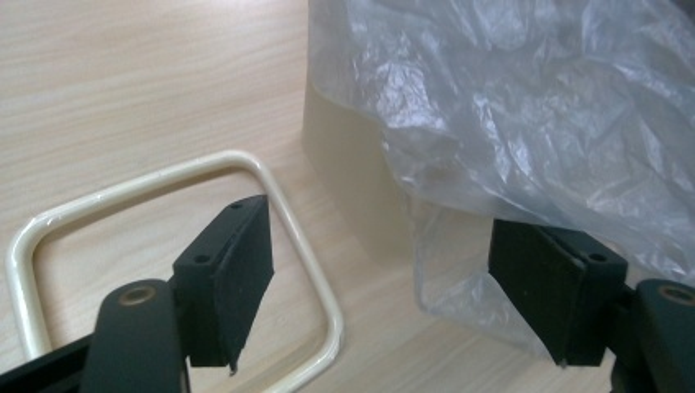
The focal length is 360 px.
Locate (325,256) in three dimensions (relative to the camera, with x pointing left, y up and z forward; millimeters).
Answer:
(16, -42, 251)

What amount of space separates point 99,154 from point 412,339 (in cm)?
24.9

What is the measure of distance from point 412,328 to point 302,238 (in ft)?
0.32

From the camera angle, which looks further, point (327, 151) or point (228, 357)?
point (327, 151)

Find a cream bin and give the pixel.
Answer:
[348, 176]

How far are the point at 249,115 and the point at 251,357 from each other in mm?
174

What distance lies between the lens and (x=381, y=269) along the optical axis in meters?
0.26

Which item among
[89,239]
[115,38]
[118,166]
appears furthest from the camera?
[115,38]

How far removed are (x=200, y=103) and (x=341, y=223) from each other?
0.14 meters

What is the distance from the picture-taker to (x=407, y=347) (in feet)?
0.79

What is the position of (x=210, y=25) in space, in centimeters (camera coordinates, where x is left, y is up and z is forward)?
(11.6, 14.6, 30.0)

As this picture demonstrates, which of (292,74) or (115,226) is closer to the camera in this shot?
(115,226)

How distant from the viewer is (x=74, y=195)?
228mm

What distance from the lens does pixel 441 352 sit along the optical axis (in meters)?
0.24

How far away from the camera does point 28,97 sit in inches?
9.61

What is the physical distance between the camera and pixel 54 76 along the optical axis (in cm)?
25.3

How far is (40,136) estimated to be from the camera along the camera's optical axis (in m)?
0.24

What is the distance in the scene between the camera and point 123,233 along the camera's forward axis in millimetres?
227
